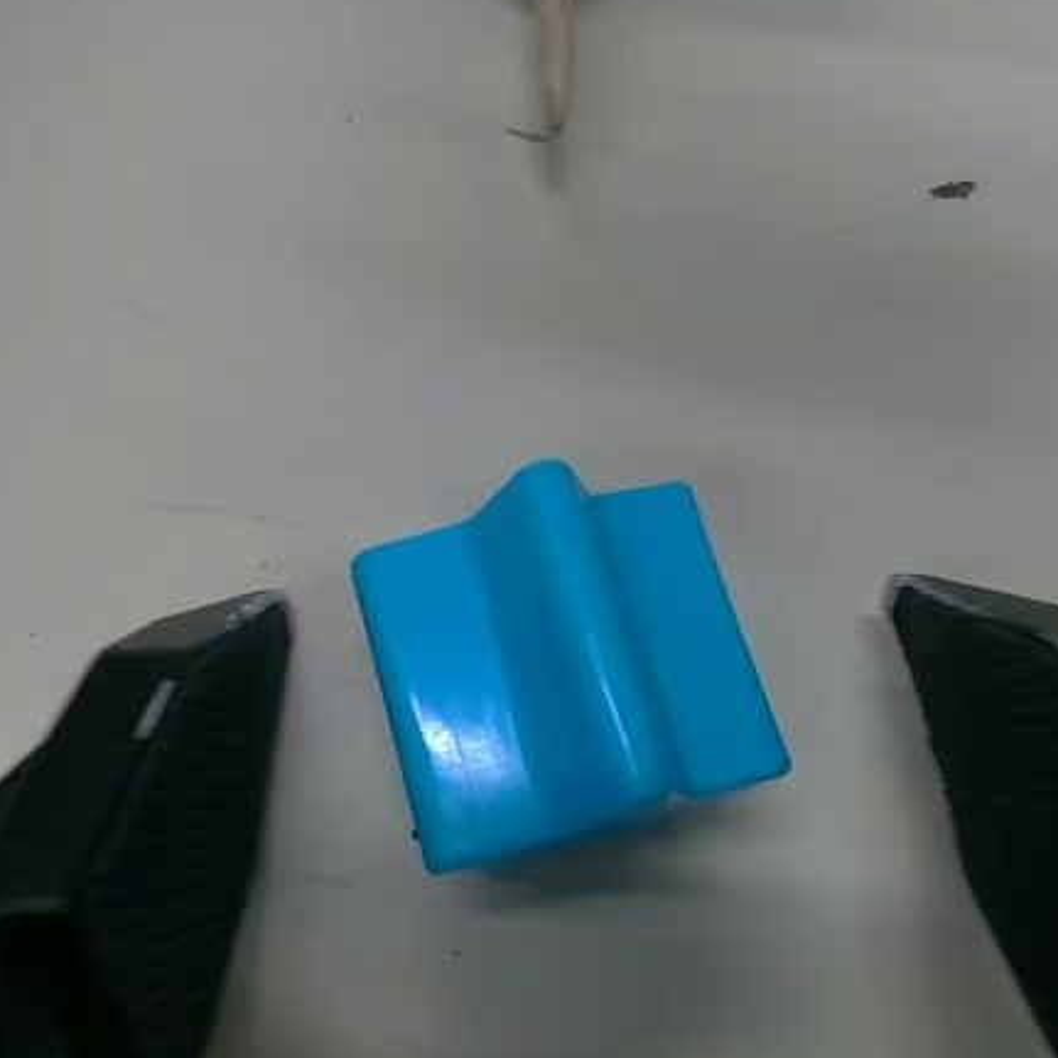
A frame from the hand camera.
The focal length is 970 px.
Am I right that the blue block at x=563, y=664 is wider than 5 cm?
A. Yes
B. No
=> B.
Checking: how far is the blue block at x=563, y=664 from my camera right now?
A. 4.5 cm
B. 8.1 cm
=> B.
